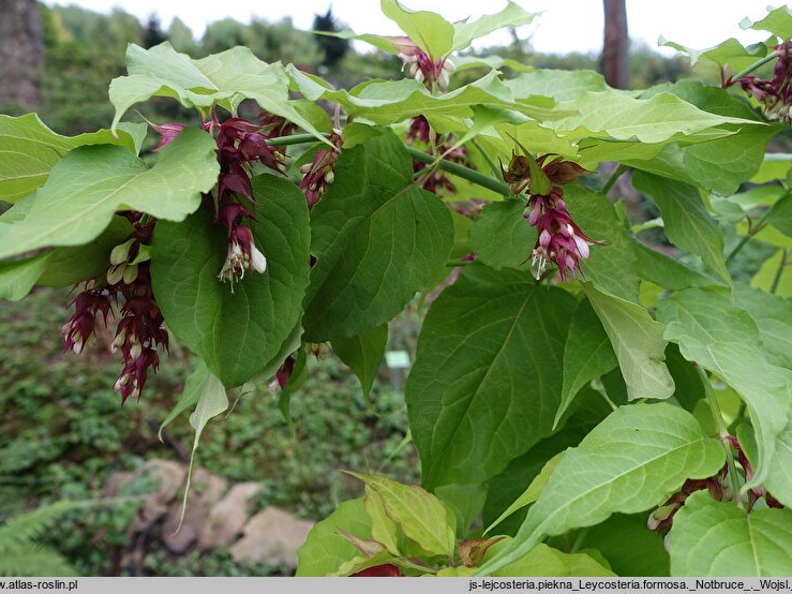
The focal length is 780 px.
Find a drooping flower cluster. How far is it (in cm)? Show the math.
Position in the image: (129, 306)
Opposite edges: (122, 402), (129, 211)
Apparent size = sqrt((129 - 122)**2 + (402 - 211)**2) = 191 px
Real size ~ 8.0 cm
Distance = focal length * real size / apparent size = 780 * 8.0 / 191 = 32.7 cm
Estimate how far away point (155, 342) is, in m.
0.336
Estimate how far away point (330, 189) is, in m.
0.356
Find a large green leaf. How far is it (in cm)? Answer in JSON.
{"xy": [103, 196], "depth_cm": 26.6}
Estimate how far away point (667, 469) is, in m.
0.291
